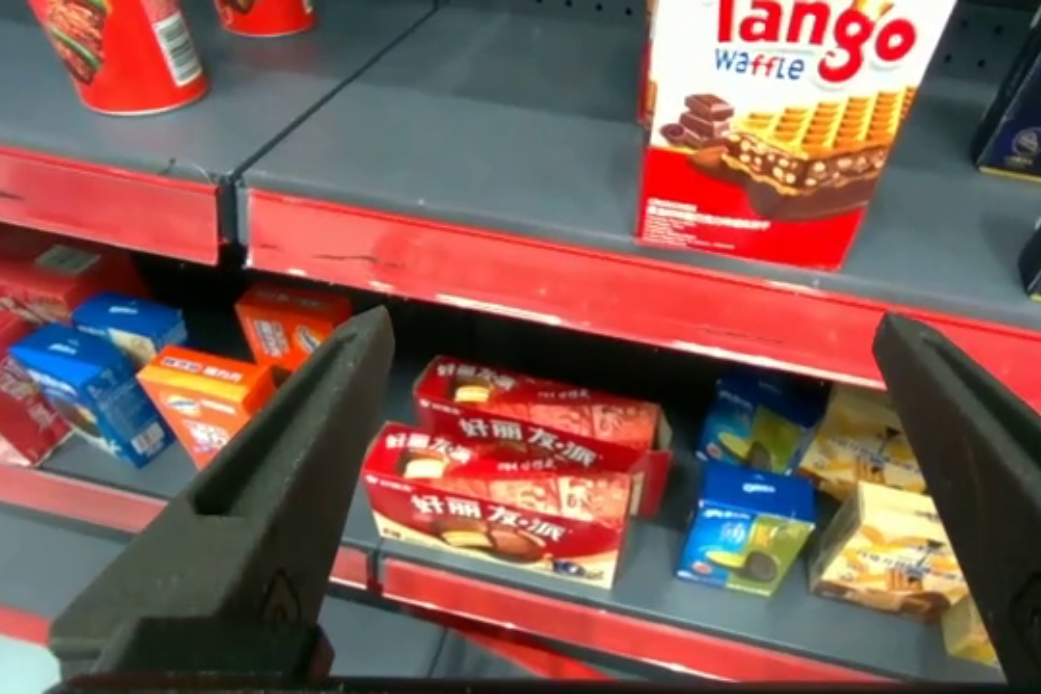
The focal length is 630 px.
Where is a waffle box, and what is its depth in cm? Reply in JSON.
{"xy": [785, 78], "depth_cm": 23.6}
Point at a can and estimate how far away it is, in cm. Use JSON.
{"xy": [122, 41], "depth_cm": 32.2}
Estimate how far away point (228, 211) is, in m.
0.316
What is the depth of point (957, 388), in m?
0.101
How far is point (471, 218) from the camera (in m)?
0.303
